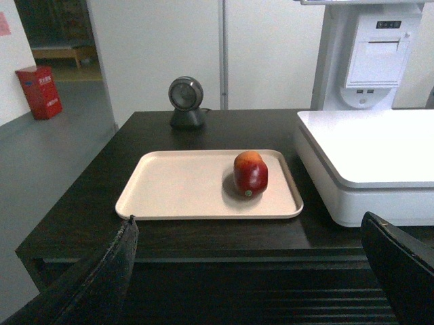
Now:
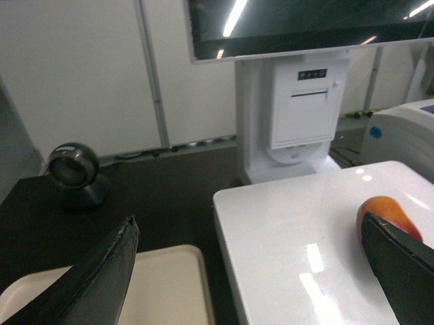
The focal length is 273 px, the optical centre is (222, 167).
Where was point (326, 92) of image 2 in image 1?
[398, 42]
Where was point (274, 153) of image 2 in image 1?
[345, 95]
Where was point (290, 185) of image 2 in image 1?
[358, 114]
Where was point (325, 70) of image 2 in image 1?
[400, 22]
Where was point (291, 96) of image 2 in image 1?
[368, 42]
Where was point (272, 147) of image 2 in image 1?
[346, 86]
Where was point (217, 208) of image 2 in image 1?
[301, 117]
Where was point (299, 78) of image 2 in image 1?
[377, 26]
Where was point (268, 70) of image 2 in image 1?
[354, 19]
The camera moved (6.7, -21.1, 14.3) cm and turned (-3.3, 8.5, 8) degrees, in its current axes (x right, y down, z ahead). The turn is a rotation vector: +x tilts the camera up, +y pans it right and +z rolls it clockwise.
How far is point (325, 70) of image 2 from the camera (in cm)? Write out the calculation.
Match in image 1: (400, 22)
Lens distortion: small
Without the rotation = (400, 22) rotated by (3.3, -8.5, -8) degrees = (331, -7)
Parallax in y = -7 − 70 = -77 px
Pixels from centre = -7 − 167 = -174 px
Depth = (focal length × move down − pixels from centre × move ahead) / parallax = (273 × (-21.1) − (-174) × 14.3) / (-77) = (-5760.3 − (-2488.2)) / (-77) = -3272.1 / (-77) = 42.5 cm
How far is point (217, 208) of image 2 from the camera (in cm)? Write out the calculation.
Match in image 1: (301, 117)
Lens distortion: small
Without the rotation = (301, 117) rotated by (3.3, -8.5, -8) degrees = (251, 95)
Parallax in y = 95 − 208 = -113 px
Pixels from centre = 95 − 167 = -72 px
Depth = (focal length × move down − pixels from centre × move ahead) / parallax = (273 × (-21.1) − (-72) × 14.3) / (-113) = (-5760.3 − (-1029.6)) / (-113) = -4730.7 / (-113) = 41.9 cm
